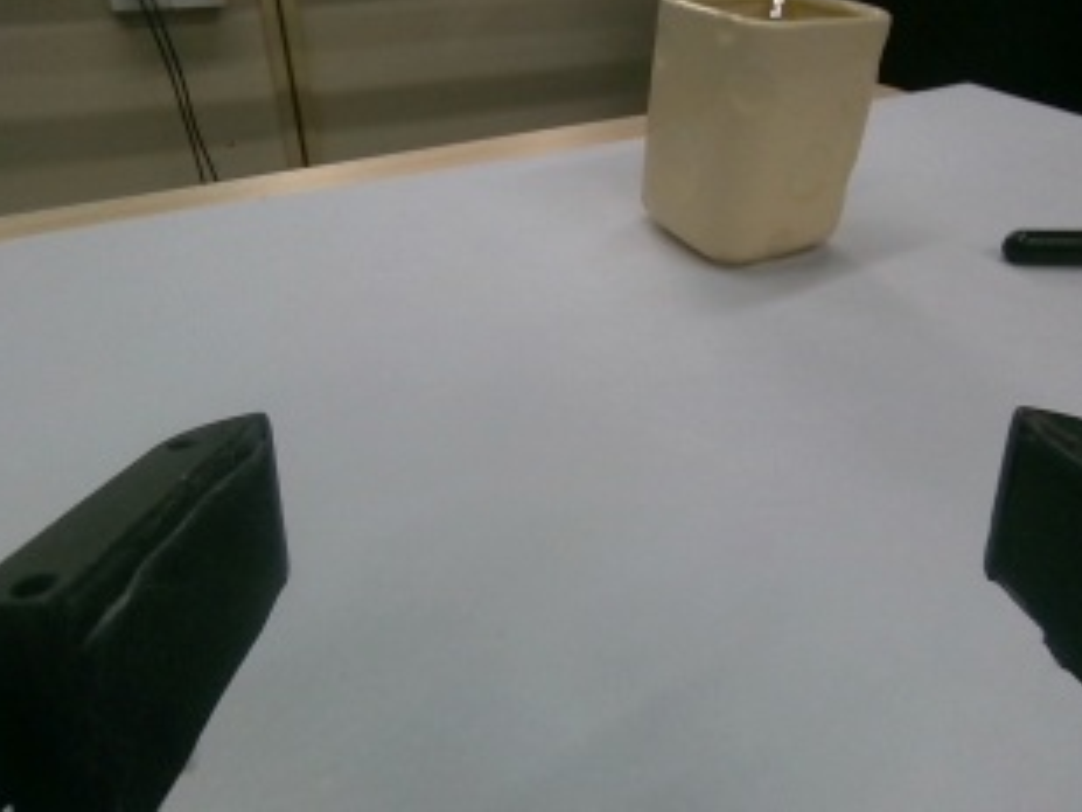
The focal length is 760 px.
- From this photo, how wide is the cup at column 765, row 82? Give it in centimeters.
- 9.5 cm
